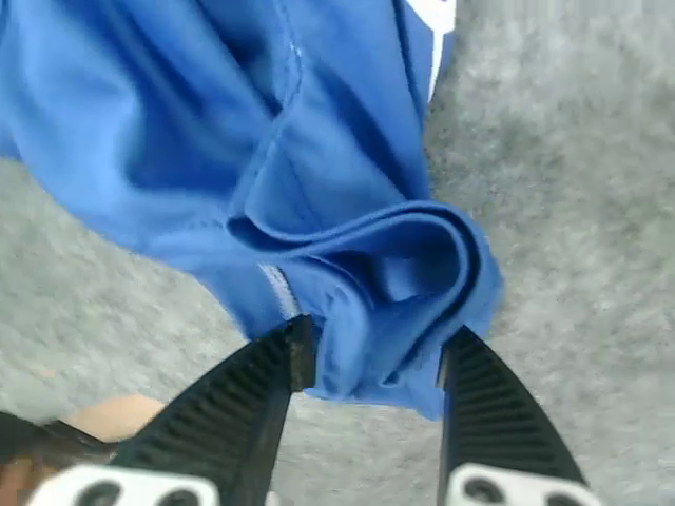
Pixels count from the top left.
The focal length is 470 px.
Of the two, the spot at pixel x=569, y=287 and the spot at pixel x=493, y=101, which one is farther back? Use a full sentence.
Between the spot at pixel x=569, y=287 and the spot at pixel x=493, y=101, the object deeper in the scene is the spot at pixel x=569, y=287.
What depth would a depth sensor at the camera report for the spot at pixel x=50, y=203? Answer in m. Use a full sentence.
In camera coordinates, the spot at pixel x=50, y=203 has a depth of 0.175 metres.
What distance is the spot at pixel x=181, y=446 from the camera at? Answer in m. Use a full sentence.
From the lens, the spot at pixel x=181, y=446 is about 0.084 metres away.
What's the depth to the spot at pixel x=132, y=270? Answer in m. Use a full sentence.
The spot at pixel x=132, y=270 lies at roughly 0.190 metres from the camera.
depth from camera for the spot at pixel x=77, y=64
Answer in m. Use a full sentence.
From the viewpoint of this photo, the spot at pixel x=77, y=64 is 0.123 metres away.
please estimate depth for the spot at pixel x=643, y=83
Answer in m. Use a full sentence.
The spot at pixel x=643, y=83 sits 0.136 metres from the camera.
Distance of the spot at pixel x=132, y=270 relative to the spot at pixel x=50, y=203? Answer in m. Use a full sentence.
As the crow flies, the spot at pixel x=50, y=203 to the spot at pixel x=132, y=270 is 0.037 metres.
